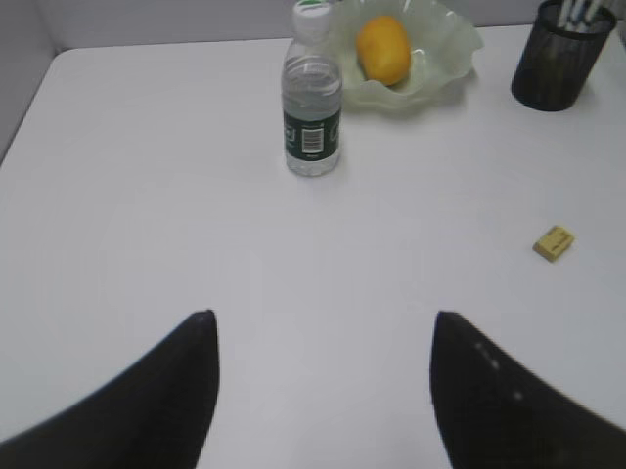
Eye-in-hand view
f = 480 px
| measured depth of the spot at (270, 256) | 44.6 cm |
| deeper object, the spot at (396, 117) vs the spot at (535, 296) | the spot at (396, 117) |
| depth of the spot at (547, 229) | 46.3 cm |
